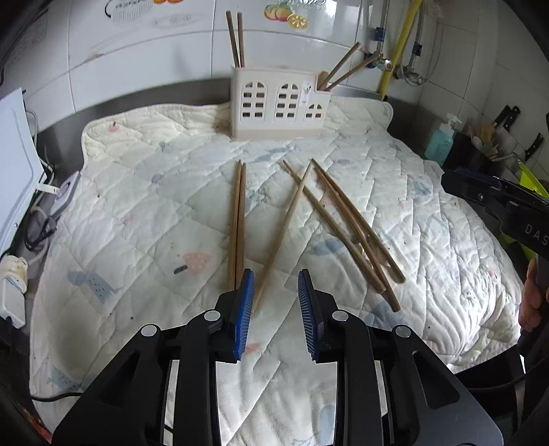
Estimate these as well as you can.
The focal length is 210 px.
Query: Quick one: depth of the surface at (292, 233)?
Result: That's 22.7 cm.
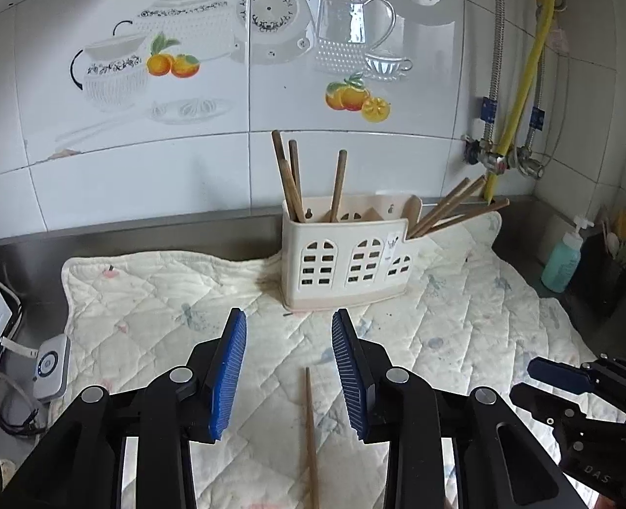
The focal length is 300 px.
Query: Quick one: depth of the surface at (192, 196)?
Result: That's 38.2 cm.
